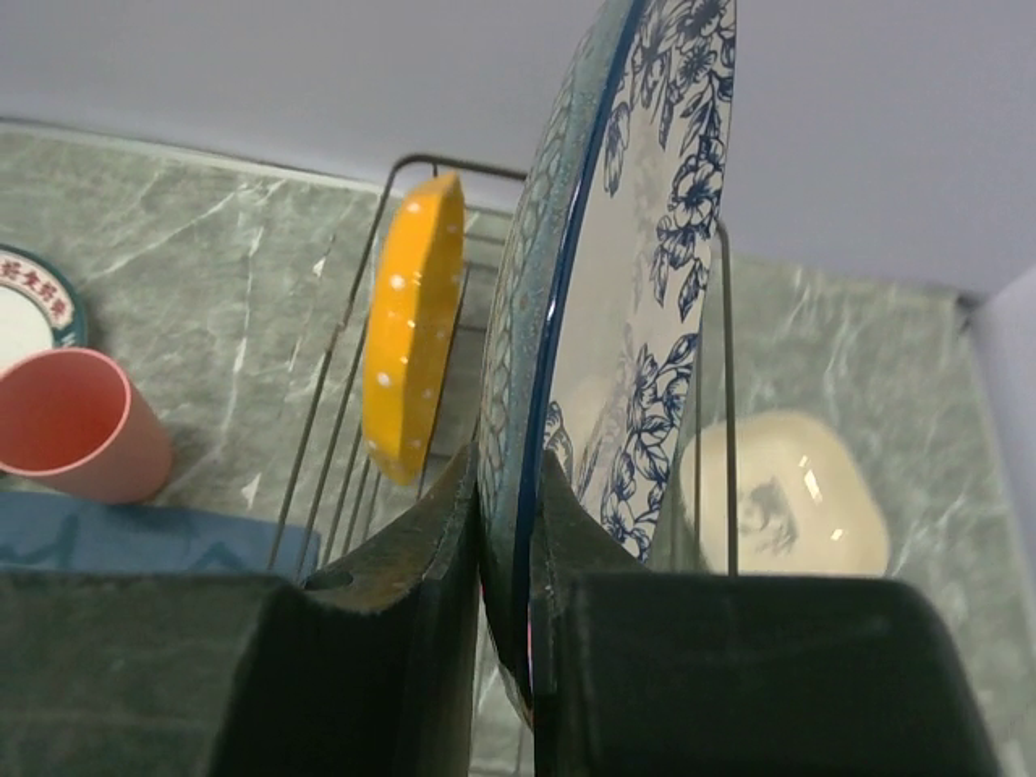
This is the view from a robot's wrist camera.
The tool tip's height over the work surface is 32 centimetres.
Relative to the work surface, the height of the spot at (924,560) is 0 centimetres.
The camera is 46 centimetres above the work surface.
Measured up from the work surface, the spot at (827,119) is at 16 centimetres.
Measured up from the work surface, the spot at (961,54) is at 22 centimetres.
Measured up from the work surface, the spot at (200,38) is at 12 centimetres.
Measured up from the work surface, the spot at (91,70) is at 6 centimetres.
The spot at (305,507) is 0 centimetres above the work surface.
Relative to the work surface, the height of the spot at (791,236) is 3 centimetres.
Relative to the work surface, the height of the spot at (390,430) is 15 centimetres.
